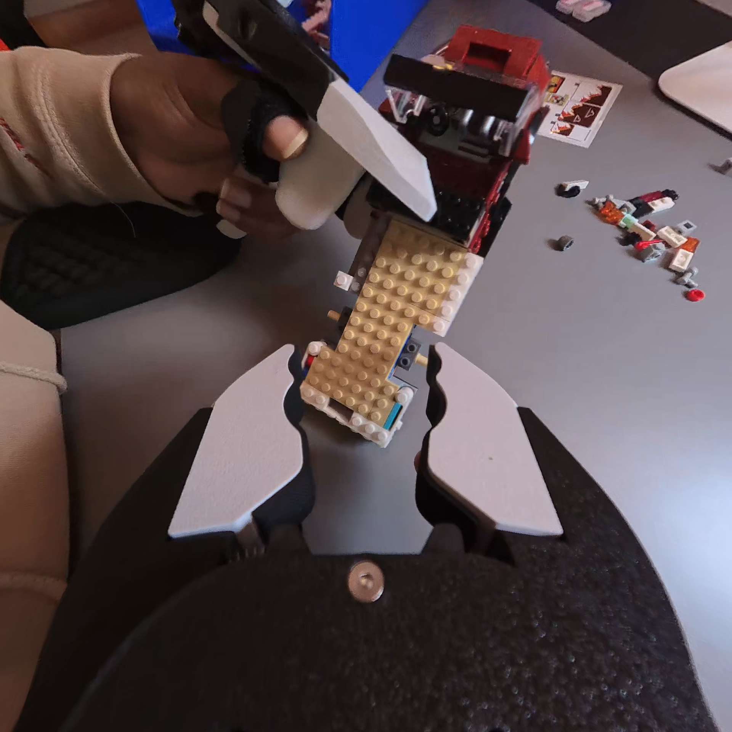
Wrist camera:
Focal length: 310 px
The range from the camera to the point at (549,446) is 7.9 cm.
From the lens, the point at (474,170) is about 12.3 cm away.
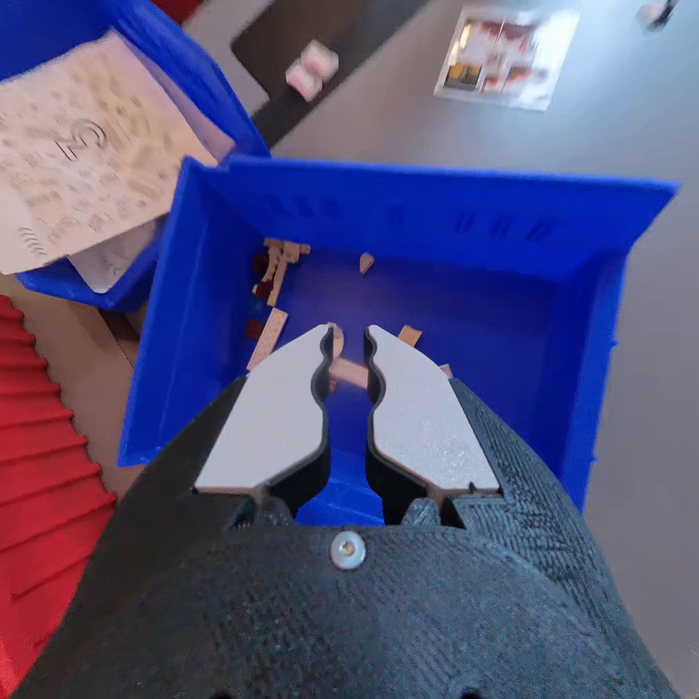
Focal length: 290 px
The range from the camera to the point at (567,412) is 19.3 cm.
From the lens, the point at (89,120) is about 26.5 cm away.
